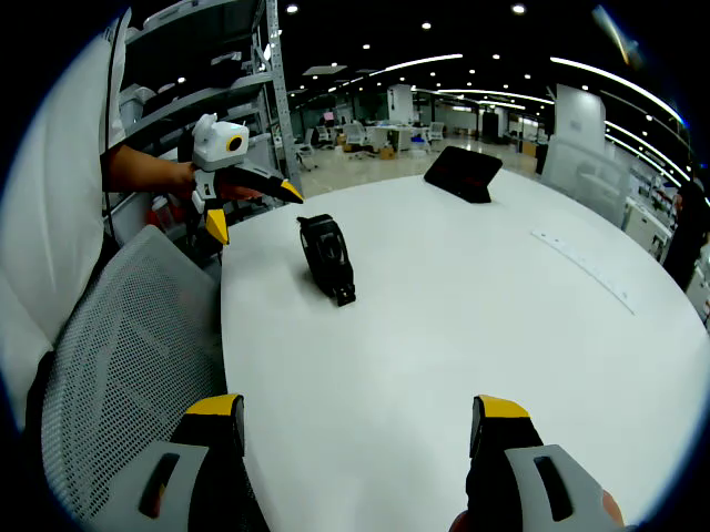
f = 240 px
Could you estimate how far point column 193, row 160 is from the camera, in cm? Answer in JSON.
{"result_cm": 24.6}
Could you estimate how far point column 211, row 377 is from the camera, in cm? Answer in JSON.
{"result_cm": 23.3}
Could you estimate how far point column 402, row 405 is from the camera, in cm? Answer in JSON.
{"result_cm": 18.1}
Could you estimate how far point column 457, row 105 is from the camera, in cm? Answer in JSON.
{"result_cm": 440.2}
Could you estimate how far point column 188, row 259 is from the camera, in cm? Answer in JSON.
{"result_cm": 31.5}
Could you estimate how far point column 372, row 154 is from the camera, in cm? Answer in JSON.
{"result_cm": 412.2}
